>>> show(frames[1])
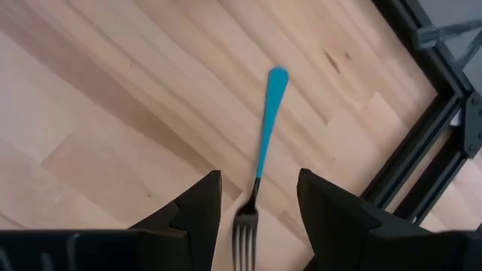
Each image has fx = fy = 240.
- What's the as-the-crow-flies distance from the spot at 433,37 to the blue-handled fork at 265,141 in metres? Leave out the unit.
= 0.222
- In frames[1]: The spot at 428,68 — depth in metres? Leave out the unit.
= 0.289
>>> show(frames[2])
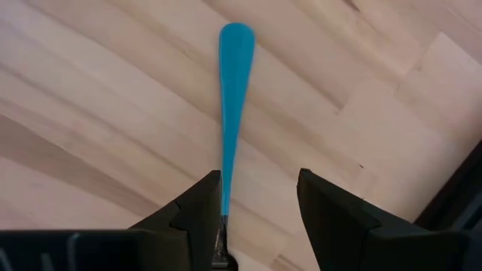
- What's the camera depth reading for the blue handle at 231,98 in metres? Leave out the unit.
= 0.145
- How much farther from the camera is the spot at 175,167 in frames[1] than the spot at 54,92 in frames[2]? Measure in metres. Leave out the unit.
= 0.089
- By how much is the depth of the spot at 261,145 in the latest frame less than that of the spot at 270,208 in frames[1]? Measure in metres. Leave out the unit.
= 0.102
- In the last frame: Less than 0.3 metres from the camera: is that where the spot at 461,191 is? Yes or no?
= Yes.
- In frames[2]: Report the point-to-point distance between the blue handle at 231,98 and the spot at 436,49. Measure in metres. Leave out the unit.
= 0.133
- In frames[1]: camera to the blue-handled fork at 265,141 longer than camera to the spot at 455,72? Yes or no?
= No.
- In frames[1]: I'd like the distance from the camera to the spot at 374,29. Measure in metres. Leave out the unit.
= 0.275
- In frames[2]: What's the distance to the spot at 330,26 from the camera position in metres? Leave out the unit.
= 0.145
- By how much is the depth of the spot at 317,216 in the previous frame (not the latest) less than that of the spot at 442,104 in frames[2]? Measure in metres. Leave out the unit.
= 0.072
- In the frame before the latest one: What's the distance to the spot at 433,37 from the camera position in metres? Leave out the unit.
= 0.268
